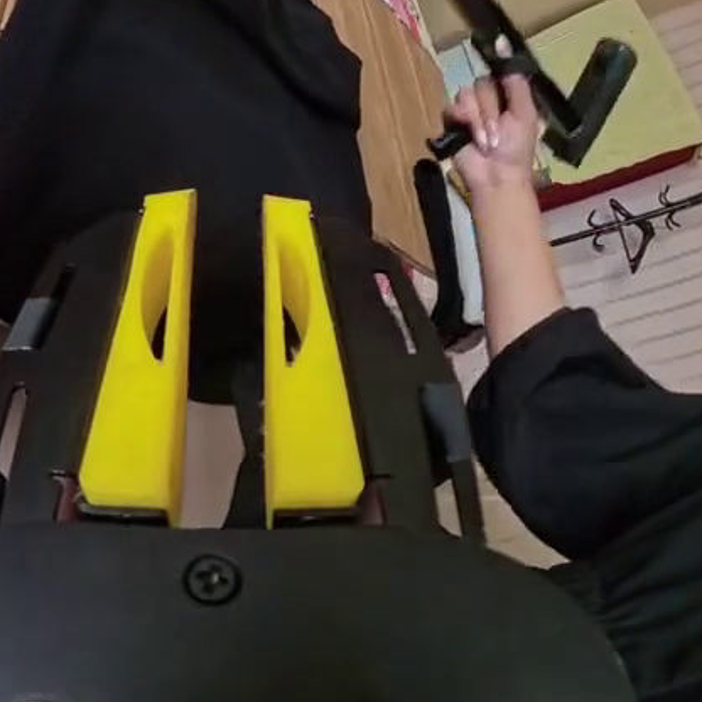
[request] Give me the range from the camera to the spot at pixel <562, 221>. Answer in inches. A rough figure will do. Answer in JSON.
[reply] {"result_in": 100}
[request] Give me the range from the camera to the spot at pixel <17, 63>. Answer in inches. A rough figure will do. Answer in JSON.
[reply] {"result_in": 6}
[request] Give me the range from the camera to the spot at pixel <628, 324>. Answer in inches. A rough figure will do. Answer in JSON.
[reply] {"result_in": 99}
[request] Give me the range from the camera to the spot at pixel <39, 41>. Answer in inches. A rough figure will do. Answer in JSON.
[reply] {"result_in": 7}
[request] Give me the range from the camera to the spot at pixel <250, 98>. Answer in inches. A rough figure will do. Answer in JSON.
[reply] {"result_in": 14}
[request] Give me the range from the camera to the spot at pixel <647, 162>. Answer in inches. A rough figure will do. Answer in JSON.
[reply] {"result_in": 86}
